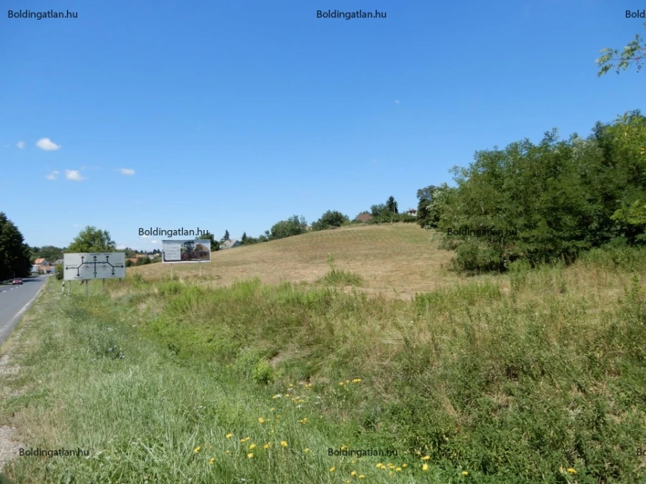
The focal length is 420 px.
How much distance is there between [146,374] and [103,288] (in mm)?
23785

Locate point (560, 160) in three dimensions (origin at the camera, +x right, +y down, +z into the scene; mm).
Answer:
(9708, -3346, 17227)

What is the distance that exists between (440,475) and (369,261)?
31.2m

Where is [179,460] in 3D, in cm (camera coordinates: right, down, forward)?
(-123, 188, 362)

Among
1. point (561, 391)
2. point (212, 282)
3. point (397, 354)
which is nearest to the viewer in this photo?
point (561, 391)

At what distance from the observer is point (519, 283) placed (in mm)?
10810

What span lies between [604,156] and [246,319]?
17157 mm

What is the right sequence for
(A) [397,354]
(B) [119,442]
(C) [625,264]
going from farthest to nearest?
(C) [625,264] > (A) [397,354] > (B) [119,442]

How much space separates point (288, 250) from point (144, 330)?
48249 mm

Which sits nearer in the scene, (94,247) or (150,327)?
(150,327)

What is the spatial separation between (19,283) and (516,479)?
80.0 m

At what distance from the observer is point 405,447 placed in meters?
4.69

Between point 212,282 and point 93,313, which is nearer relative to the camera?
point 93,313

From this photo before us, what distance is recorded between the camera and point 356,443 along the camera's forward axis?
16.1 ft

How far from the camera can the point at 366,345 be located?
25.3 ft

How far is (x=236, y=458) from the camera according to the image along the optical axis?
360 centimetres

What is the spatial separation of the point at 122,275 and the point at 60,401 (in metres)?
23.2

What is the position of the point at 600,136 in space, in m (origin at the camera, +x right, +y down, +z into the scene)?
(16.78, -6.35, 25.49)

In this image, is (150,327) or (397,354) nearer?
(397,354)

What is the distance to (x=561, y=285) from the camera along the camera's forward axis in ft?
32.2

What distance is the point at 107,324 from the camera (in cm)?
1323

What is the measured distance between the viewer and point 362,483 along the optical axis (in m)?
3.34

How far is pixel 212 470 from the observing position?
3.42 metres
